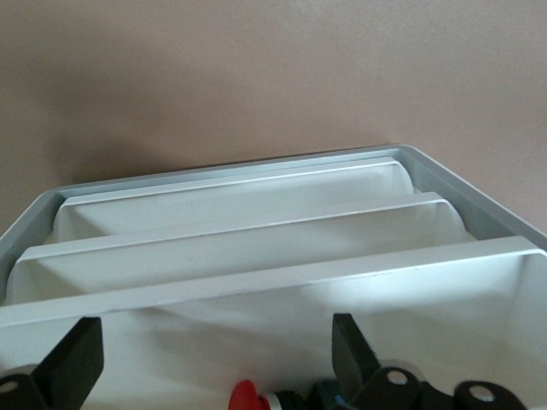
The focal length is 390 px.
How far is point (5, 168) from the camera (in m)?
0.294
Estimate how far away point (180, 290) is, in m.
0.161
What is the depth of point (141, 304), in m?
0.157
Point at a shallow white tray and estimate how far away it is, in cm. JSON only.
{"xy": [304, 187], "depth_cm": 28.9}
